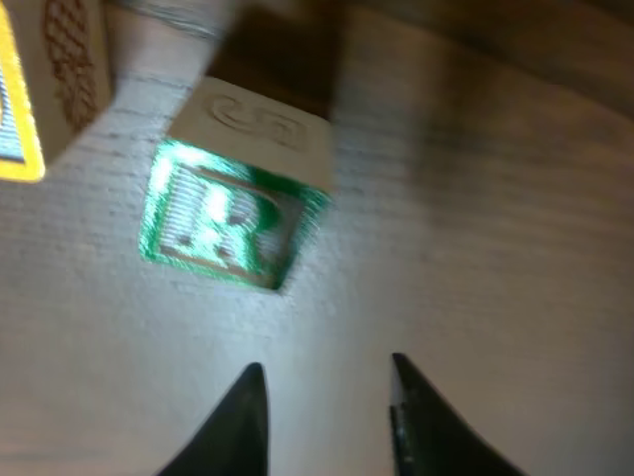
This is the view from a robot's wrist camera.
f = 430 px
Not the pixel distance, the real one: how far is point (495, 438) from point (528, 296)? Answer: about 90 mm
Find the depth of point (465, 69). Answer: about 91 mm
Please determine how far apart point (522, 214) and point (465, 69) are. Answer: about 44 mm
Please tell me the depth of point (597, 389) as seen from the camera. Answer: about 165 mm
Please give distance of point (597, 389) from point (352, 197). Answer: about 133 mm
depth of point (352, 197) Answer: about 111 mm
